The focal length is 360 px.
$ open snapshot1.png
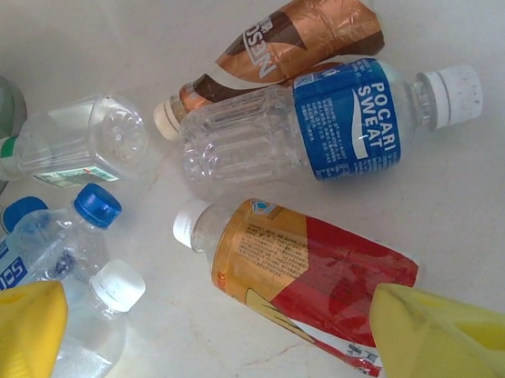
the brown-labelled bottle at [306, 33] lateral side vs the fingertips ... right
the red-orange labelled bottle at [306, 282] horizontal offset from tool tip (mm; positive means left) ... -40
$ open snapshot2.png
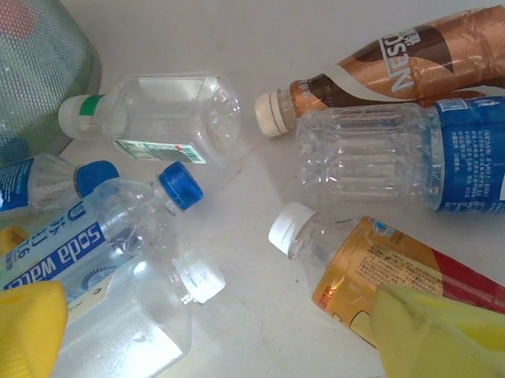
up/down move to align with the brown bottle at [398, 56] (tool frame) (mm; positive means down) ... -40
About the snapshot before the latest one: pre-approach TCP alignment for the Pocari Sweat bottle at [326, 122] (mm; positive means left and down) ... (-55, -13)
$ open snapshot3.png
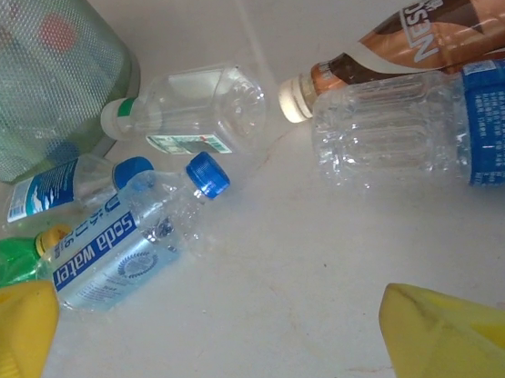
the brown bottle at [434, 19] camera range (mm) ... 193
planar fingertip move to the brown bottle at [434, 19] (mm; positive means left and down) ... (-118, -61)
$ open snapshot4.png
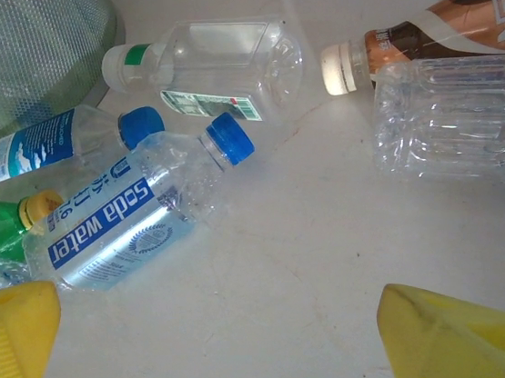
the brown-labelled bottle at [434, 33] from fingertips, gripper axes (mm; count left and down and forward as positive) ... (-118, -54, +139)
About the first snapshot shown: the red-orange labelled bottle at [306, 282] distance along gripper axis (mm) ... 53
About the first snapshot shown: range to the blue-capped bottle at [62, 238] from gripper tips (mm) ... 189
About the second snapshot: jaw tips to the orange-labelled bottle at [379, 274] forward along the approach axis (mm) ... 58
